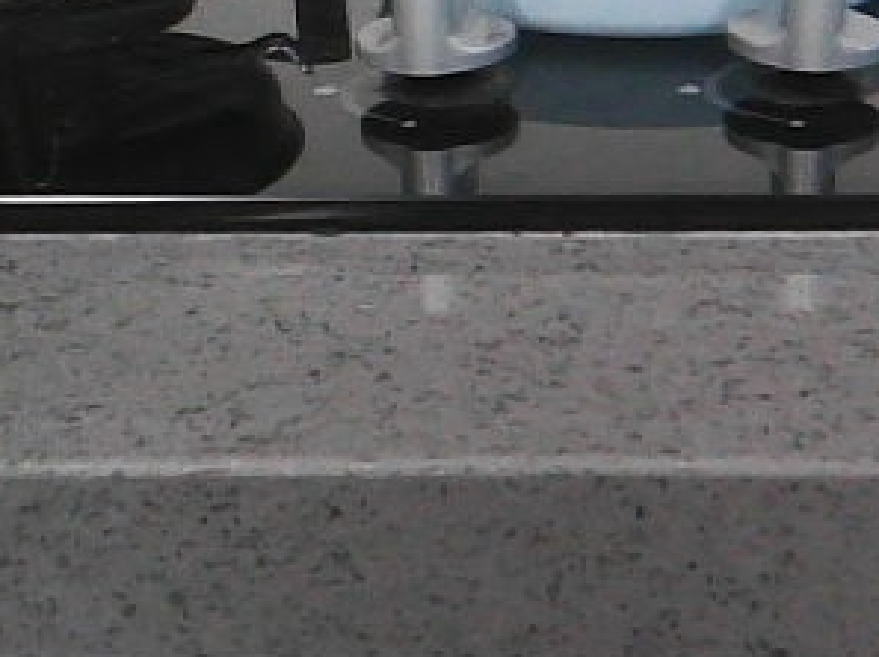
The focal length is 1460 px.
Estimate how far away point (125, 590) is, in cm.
24.4
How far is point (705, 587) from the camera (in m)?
0.24
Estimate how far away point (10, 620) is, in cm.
24.7
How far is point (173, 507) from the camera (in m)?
0.24
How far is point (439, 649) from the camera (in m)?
0.25
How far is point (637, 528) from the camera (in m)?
0.24
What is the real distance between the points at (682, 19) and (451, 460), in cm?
19.3
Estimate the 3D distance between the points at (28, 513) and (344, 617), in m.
0.06
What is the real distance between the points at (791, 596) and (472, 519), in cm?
5.5
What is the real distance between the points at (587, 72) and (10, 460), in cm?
21.0
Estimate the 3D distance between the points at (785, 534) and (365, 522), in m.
0.07
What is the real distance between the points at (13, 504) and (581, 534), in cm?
9.3
